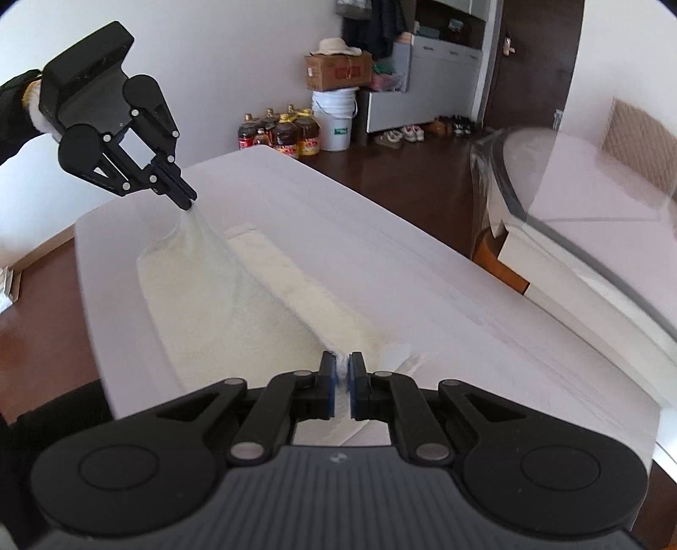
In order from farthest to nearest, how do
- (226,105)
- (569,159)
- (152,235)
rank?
(226,105) → (569,159) → (152,235)

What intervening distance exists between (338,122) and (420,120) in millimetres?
915

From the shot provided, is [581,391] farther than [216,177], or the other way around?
[216,177]

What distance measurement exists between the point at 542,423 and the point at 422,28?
3.054m

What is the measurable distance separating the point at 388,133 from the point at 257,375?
237.8 centimetres

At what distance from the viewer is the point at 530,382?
24.3cm

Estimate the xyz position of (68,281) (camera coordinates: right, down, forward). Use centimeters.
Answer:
(-141.2, -3.2, 118.7)

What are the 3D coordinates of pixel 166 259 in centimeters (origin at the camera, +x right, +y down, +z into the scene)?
(-20.3, -3.3, 33.0)

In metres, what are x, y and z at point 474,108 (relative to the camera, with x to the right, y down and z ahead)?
(1.468, -1.929, 2.761)

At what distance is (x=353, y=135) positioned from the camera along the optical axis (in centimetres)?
214.3

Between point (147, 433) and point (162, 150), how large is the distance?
0.871 ft

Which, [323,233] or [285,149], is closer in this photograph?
[323,233]

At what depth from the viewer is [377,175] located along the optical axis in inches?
73.97

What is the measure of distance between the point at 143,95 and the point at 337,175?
1.720 m

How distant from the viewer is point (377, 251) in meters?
0.359

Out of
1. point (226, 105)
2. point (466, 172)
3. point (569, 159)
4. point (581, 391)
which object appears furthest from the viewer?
point (466, 172)

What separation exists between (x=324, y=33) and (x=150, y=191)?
199.0cm

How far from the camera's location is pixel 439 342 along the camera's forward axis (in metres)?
0.274

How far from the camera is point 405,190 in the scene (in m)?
1.770

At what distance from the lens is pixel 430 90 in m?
2.216

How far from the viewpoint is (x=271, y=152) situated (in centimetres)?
55.3

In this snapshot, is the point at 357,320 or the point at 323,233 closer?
the point at 357,320

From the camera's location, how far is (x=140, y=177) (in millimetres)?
218
